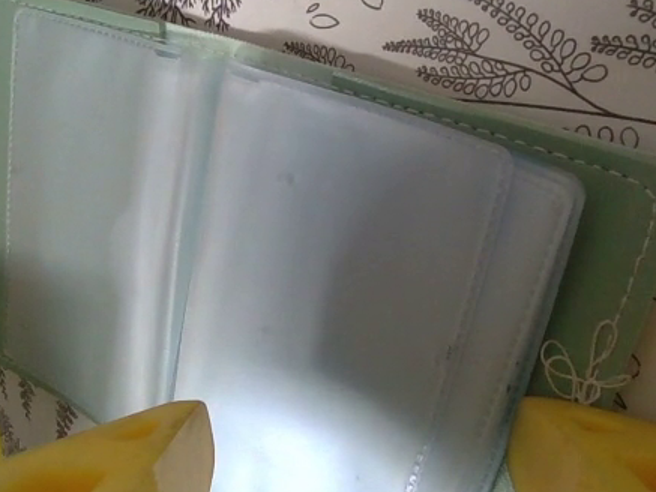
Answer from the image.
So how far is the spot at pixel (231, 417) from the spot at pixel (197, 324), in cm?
2.1 cm.
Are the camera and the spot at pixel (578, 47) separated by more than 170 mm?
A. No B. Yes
A
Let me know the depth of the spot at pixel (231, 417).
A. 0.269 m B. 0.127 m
B
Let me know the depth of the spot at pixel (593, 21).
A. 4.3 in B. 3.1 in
B
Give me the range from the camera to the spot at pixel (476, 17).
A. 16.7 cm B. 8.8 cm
B
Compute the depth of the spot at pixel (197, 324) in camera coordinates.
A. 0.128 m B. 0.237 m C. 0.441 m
A
